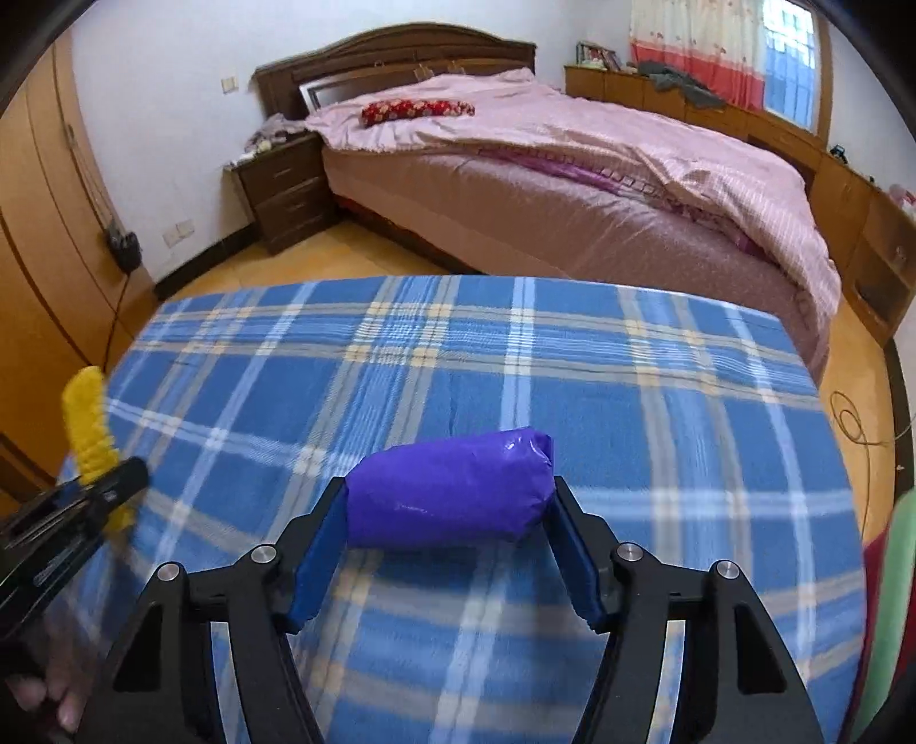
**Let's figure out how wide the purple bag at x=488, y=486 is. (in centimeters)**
3.2 cm.

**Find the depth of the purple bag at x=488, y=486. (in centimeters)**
9.6 cm.

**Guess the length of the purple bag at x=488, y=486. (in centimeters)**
6.2 cm.

